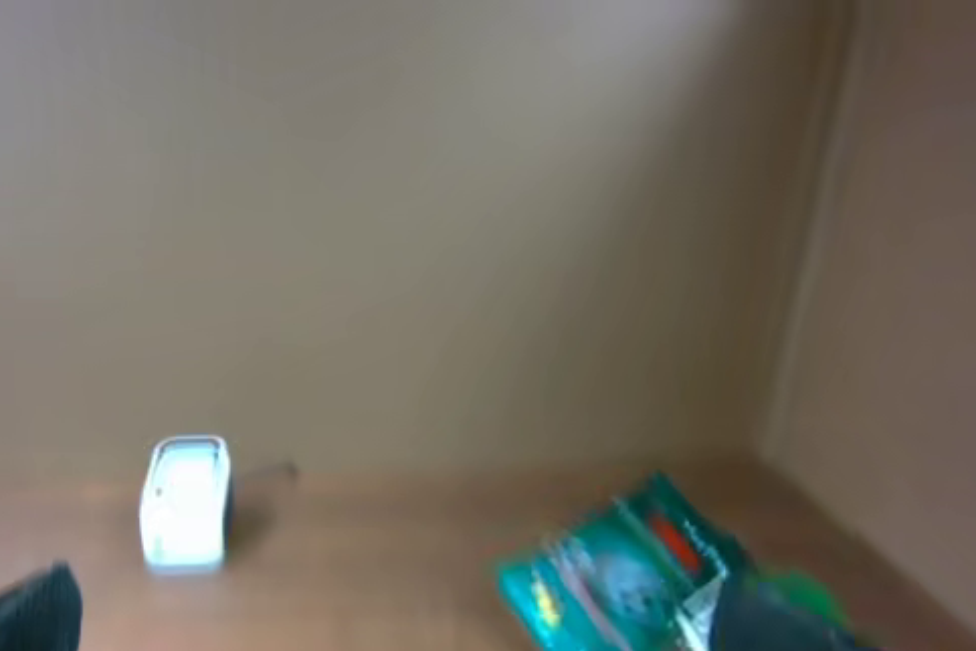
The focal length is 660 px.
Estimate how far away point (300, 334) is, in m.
0.841
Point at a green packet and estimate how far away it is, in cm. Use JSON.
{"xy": [605, 593], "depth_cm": 61.6}
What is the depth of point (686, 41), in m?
0.730
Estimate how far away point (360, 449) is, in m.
0.908
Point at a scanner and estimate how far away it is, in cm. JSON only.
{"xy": [186, 502], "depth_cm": 73.4}
